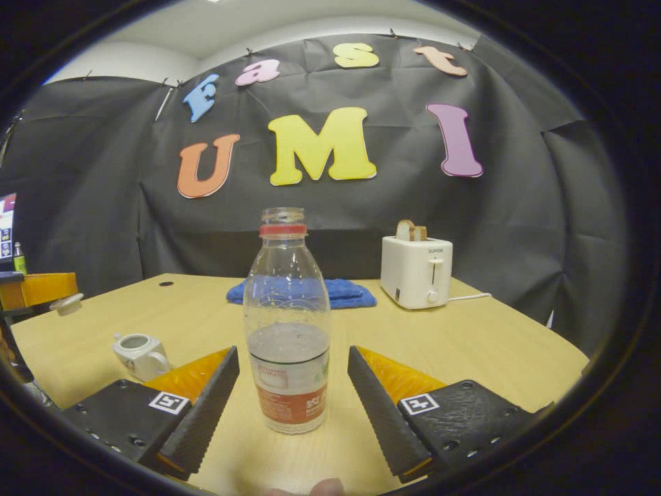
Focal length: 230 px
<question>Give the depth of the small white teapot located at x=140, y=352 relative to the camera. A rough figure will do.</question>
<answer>The small white teapot located at x=140, y=352 sits about 0.15 meters away.</answer>
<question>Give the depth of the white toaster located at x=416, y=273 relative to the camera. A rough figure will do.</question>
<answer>The white toaster located at x=416, y=273 sits about 0.45 meters away.</answer>
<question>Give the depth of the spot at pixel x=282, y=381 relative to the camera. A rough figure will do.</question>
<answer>The spot at pixel x=282, y=381 sits about 0.12 meters away.</answer>
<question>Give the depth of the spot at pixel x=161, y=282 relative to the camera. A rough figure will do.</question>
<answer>The spot at pixel x=161, y=282 sits about 0.66 meters away.</answer>
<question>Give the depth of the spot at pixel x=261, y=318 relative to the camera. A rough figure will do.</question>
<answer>The spot at pixel x=261, y=318 sits about 0.12 meters away.</answer>
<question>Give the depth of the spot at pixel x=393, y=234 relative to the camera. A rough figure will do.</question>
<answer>The spot at pixel x=393, y=234 sits about 0.68 meters away.</answer>
